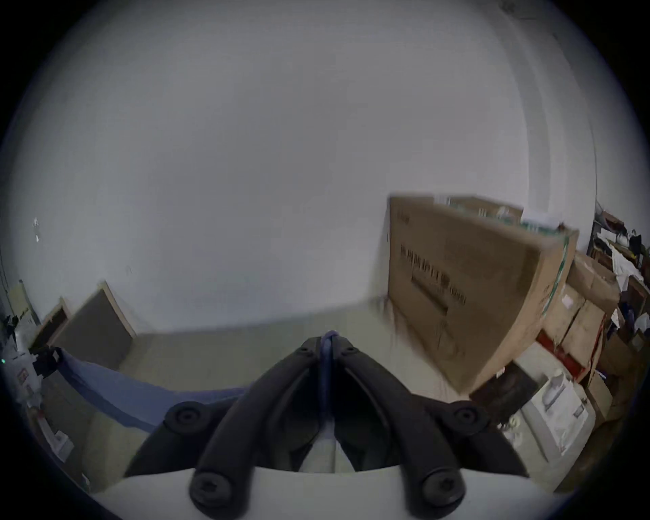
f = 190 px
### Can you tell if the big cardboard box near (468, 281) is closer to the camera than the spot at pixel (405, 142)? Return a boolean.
True

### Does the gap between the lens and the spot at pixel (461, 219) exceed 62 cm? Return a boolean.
False

